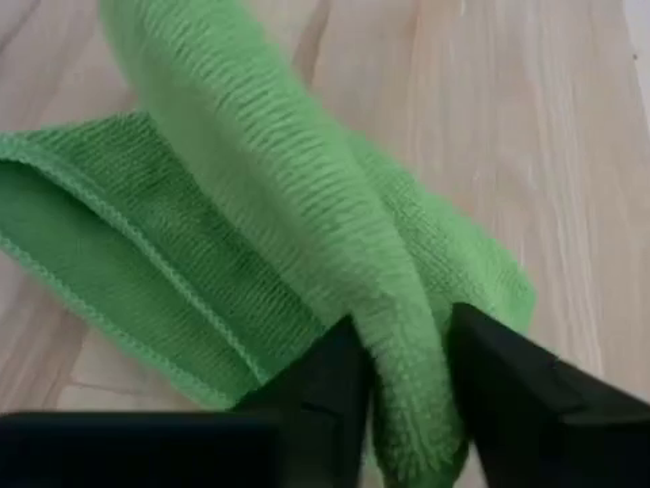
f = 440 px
- Say how far point (262, 260) is from point (350, 86). I need it in meters. A rough figure will do. Leave out the unit.
= 0.11
- Estimate how far from the lens point (547, 115) is. I need it in meters. A rough figure will do. Leave out the unit.
= 0.22
- Give me the depth of point (262, 260). I need it in meters. A rough figure will do. Leave out the unit.
= 0.14
- What distance separates point (561, 22) from the camera (meters)? A rough figure will do. Leave out the unit.
= 0.26
- what depth is point (589, 247) at
I need it in meters. A rough figure will do. Leave out the unit.
= 0.19
- Would you say point (350, 86) sits under 0.27 metres away from the camera?
= yes
- If I'm looking through this camera, how far away is point (141, 317) (meters)? A rough figure will do. Leave out the unit.
= 0.14
- Distance, point (561, 22) to point (547, 115) (meters)? A rough figure will do. Leave out the unit.
= 0.08
